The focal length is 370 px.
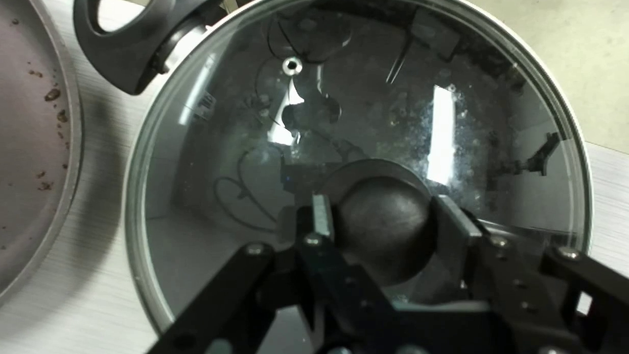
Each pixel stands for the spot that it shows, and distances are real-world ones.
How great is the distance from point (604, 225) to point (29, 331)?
500 millimetres

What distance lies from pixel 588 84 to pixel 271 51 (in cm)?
153.7

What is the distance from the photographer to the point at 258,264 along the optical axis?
0.111m

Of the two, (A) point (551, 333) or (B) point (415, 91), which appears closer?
(A) point (551, 333)

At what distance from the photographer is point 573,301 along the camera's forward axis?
0.114 meters

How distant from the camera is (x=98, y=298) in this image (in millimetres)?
307

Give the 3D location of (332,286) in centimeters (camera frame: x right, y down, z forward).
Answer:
(0.5, 2.8, 9.6)

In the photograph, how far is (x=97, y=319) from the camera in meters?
0.307

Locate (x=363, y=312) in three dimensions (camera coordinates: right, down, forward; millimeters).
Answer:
(11, 31, 87)

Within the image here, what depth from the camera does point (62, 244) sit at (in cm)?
30.7

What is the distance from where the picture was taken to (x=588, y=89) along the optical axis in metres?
1.346

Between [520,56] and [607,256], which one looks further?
[607,256]

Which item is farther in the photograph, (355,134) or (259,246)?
(355,134)

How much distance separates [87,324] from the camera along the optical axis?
0.307 metres

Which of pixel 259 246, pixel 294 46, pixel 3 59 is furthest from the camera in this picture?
pixel 3 59

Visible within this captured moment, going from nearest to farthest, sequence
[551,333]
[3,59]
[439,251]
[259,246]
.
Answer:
1. [551,333]
2. [259,246]
3. [439,251]
4. [3,59]

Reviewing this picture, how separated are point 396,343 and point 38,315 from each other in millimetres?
343

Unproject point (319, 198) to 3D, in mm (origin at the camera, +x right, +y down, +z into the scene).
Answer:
(2, 9, 160)

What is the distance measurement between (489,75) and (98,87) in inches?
11.54

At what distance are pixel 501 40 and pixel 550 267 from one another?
5.53 inches

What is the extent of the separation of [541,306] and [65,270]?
1.119 feet

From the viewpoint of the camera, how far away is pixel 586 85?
4.414 feet

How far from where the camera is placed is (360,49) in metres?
0.210
